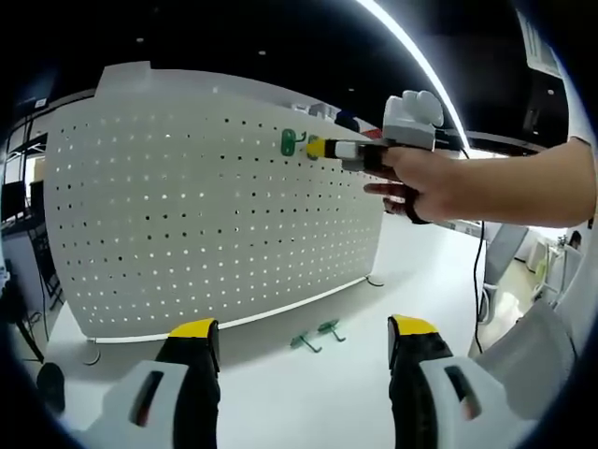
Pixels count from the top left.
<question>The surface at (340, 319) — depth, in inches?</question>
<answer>Around 14.4 inches</answer>
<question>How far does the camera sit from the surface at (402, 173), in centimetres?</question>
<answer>Around 18.8 centimetres</answer>
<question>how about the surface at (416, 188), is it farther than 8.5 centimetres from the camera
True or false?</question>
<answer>True</answer>
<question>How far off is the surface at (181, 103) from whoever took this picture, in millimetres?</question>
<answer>Around 182 millimetres</answer>
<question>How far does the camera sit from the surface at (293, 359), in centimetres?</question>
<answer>Around 25.7 centimetres</answer>
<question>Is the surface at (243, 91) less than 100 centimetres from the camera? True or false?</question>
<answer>False</answer>
